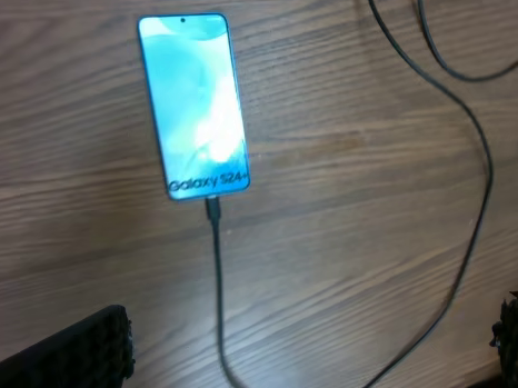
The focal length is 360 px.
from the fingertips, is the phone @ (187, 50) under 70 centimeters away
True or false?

true

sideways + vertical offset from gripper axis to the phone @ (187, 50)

left by 10.2 centimeters, up by 4.9 centimeters

